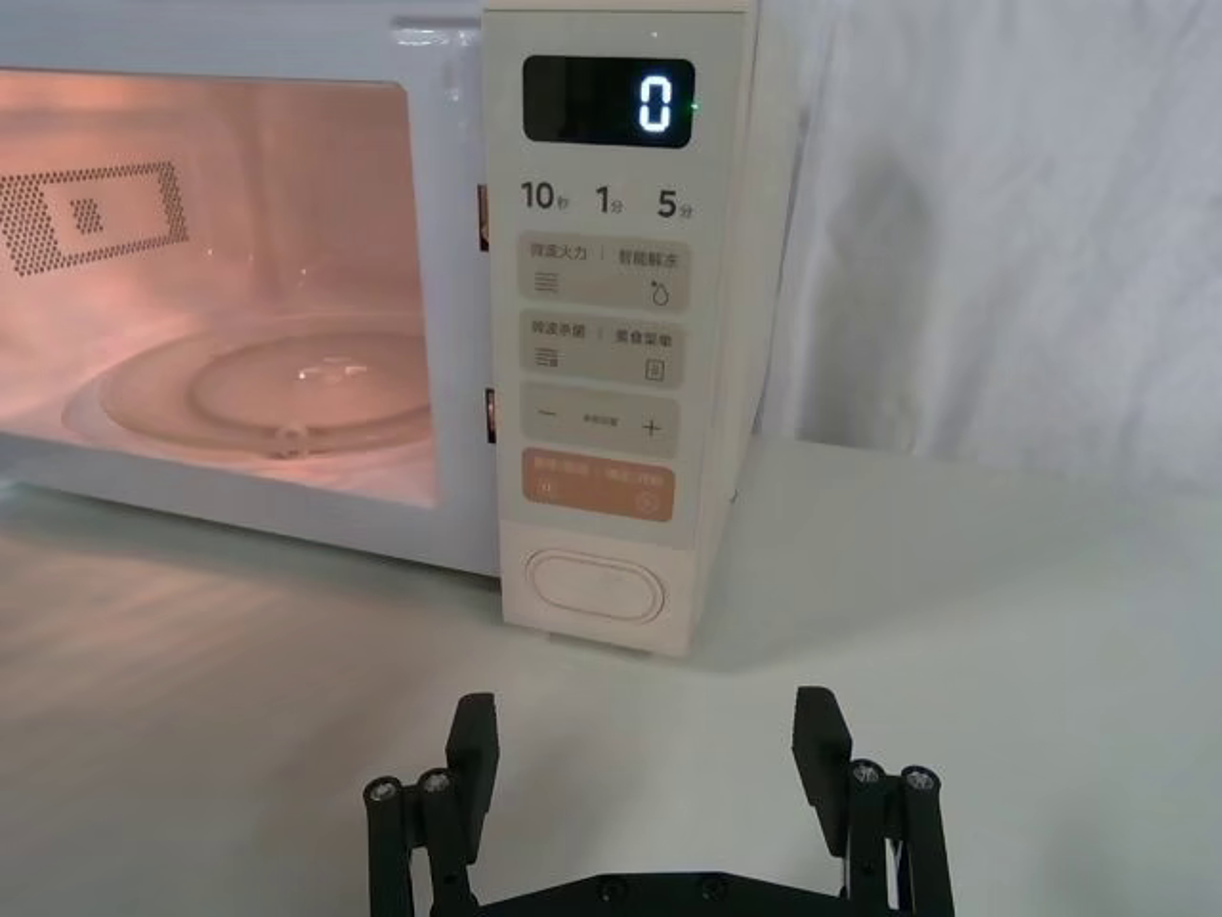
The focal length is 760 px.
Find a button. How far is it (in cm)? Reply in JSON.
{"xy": [583, 583], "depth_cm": 30.4}
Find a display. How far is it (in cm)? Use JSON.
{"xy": [579, 100], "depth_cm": 22.4}
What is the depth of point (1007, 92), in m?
0.479
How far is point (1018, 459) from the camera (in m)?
0.576
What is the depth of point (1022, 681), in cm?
32.4
